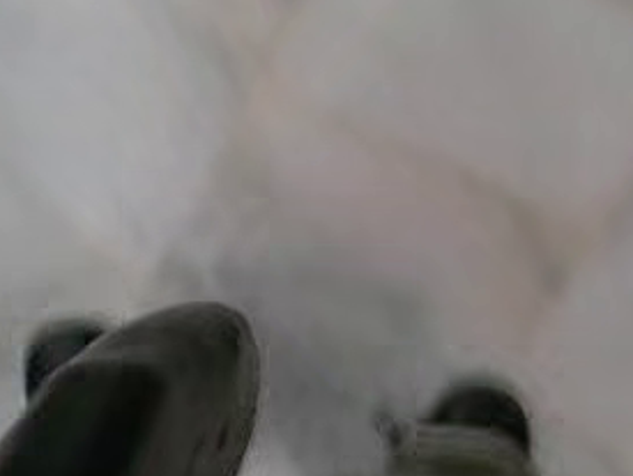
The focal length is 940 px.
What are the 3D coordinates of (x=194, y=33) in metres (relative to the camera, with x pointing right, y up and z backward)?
(-0.083, 0.141, -0.669)

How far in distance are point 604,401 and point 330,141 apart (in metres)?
0.26

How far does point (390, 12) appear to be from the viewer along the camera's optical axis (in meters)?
0.65

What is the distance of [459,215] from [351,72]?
0.12 m

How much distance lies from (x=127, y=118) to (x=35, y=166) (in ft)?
0.24

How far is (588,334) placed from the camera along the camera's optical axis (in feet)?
1.99

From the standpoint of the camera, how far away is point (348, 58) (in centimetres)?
64.8

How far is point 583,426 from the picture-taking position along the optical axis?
0.61 m

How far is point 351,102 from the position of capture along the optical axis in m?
0.65

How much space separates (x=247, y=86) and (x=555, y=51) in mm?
211

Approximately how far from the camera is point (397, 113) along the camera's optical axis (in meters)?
0.64

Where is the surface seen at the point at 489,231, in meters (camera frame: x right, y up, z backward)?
(0.116, 0.005, -0.624)

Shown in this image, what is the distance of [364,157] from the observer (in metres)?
0.64

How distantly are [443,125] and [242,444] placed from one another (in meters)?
0.55

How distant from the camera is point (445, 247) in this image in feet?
2.06

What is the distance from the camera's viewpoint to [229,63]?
2.177ft

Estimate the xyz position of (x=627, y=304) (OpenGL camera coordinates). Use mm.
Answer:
(206, -44, -604)
